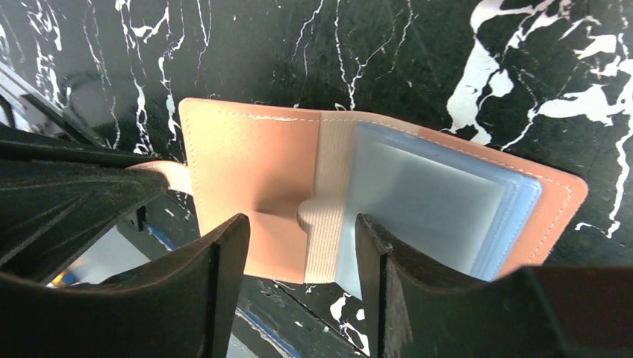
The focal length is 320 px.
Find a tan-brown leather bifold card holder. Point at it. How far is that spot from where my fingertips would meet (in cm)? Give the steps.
Where the fingertips would meet: pixel (299, 220), depth ~ 14.9 cm
Tan-brown leather bifold card holder: pixel (301, 168), depth ~ 14.5 cm
Forward = object depth - fingertip depth = 14.5 - 14.9 = -0.4 cm
Right of the fingertips ~ 0.1 cm
Down from the fingertips ~ -2.4 cm
Total distance = sqrt(forward**2 + right**2 + down**2) = sqrt((-0.4)**2 + 0.1**2 + (-2.4)**2) = 2.4 cm
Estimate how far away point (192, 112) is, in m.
0.134
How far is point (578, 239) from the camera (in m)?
0.115
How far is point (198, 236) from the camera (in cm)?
28.2
